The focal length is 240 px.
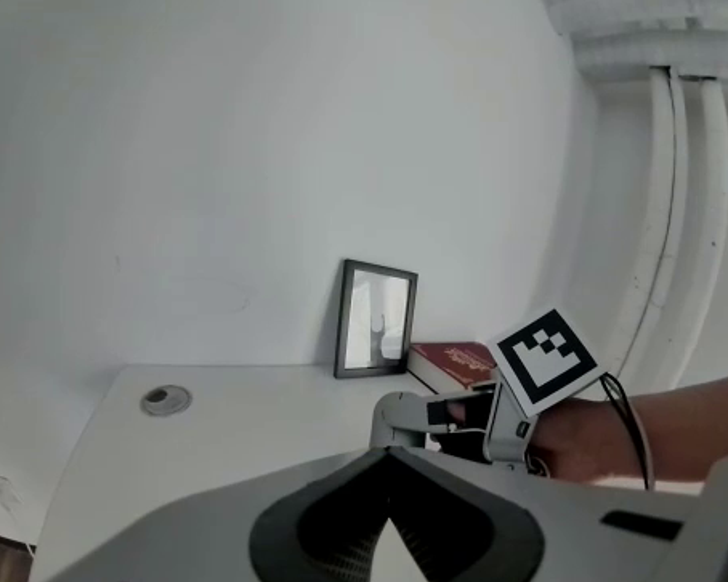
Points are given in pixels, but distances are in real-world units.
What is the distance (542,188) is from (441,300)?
49.0 centimetres

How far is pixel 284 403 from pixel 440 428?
220 millimetres

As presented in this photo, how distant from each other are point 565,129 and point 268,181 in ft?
3.04

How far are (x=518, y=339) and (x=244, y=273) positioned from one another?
350 millimetres

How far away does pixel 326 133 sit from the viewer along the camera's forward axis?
1.124ft

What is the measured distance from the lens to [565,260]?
2.466 ft

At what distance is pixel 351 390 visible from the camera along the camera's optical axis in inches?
14.40

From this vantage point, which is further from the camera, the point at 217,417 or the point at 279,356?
the point at 279,356

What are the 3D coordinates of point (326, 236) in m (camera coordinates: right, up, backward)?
(-0.060, 0.087, -0.384)

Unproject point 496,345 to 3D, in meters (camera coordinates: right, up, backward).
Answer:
(0.096, -0.038, -0.158)

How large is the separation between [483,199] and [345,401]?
0.51 meters

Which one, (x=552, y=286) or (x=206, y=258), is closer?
(x=206, y=258)

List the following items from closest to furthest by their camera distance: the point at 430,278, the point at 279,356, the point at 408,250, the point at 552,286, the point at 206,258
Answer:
the point at 206,258 → the point at 279,356 → the point at 408,250 → the point at 430,278 → the point at 552,286

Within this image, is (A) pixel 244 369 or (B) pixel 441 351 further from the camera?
(B) pixel 441 351

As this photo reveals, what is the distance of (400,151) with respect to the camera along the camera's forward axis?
398mm

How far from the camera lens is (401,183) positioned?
41.6cm

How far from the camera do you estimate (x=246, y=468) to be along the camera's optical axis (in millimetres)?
189

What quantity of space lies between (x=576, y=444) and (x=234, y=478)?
0.29 metres

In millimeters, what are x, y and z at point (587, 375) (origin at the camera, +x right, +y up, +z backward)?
(139, -49, -110)

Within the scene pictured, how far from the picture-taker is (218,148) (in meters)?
0.29

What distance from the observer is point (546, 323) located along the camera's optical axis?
144 mm

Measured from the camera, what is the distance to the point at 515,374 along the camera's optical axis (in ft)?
0.46

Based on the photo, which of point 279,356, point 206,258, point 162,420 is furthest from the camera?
point 279,356
